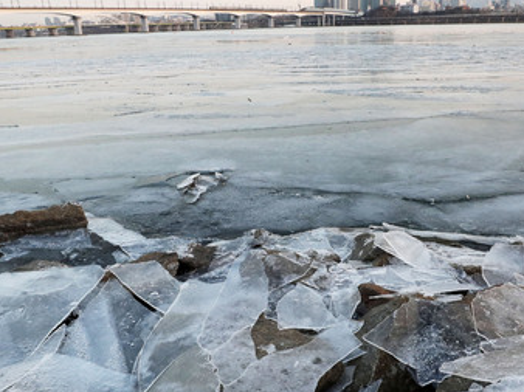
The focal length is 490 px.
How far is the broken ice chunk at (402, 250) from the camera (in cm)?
286.1
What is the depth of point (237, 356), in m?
1.88
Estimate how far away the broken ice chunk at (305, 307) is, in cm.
222.7
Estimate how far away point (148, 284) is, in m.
2.44
